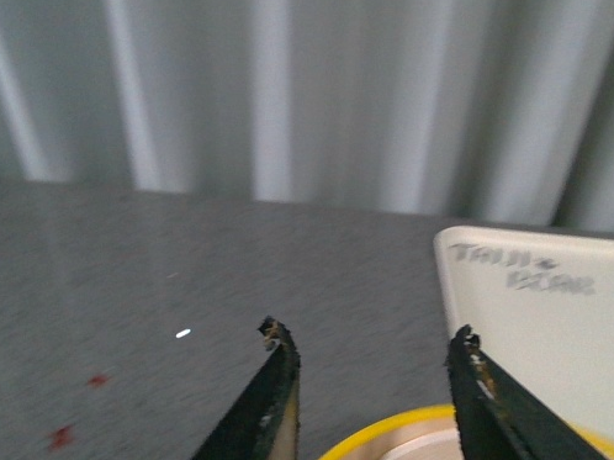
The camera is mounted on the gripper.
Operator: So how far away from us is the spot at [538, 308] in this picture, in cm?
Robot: 44.1 cm.
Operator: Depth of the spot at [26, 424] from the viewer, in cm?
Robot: 30.8 cm.
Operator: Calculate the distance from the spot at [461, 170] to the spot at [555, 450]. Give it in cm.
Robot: 52.8 cm.
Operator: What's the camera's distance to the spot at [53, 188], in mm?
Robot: 610 mm.
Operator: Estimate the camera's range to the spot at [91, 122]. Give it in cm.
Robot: 58.6 cm.
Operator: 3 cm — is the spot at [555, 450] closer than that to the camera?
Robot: No.
